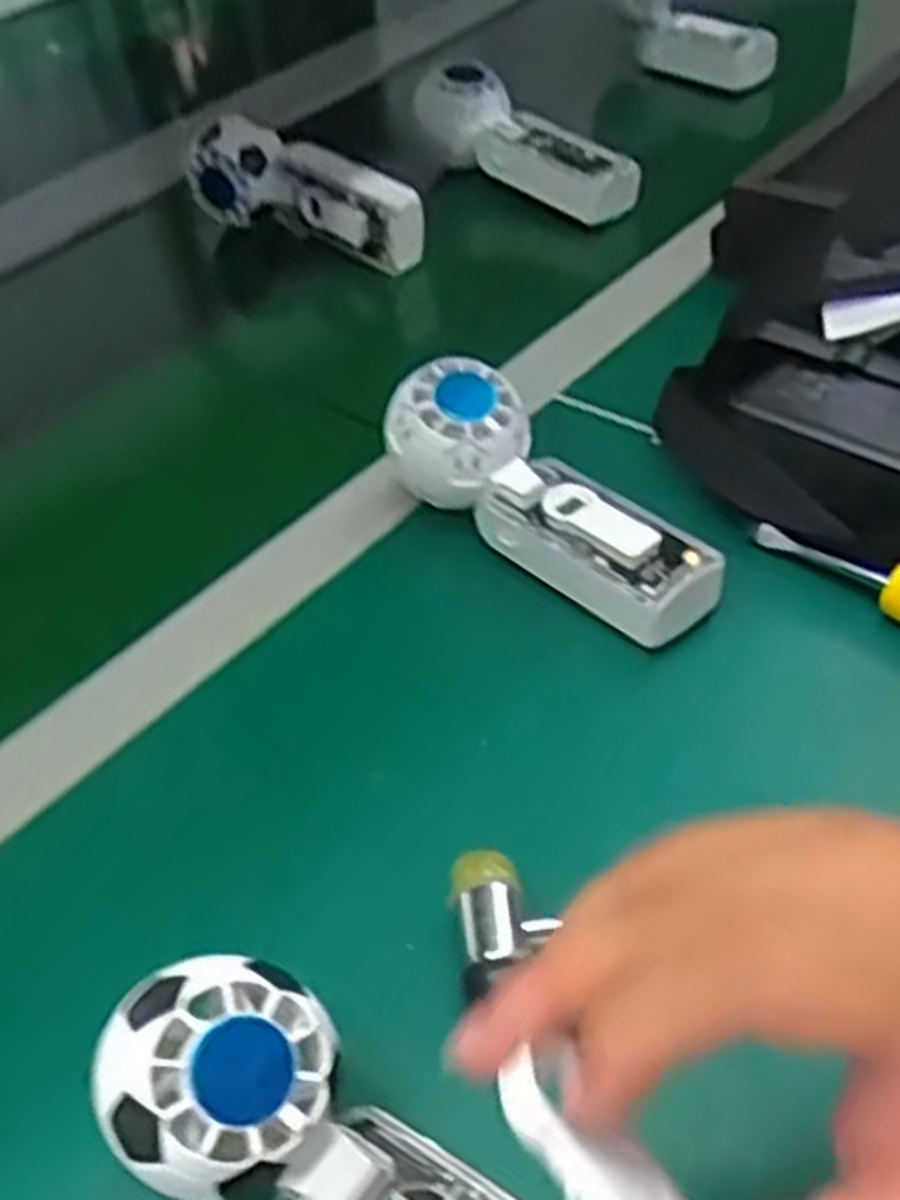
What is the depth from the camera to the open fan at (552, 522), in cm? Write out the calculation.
Opposite edges: (397, 384), (694, 627)
True size parallel to the image plane ≈ 16.8 cm
Size in pixels = √((694 - 397)² + (627 - 384)²) = 384 px
Focal length ≈ 1180 px
Distance from the camera = focal length × true size / size in pixels = 1180 × 16.8 / 384 = 51.6 cm
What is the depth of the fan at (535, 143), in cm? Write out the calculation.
Opposite edges: (418, 83), (626, 214)
True size parallel to the image plane ≈ 15.8 cm
Size in pixels = √((626 - 418)² + (214 - 83)²) = 246 px
Distance from the camera = focal length × true size / size in pixels = 1180 × 15.8 / 246 = 75.8 cm
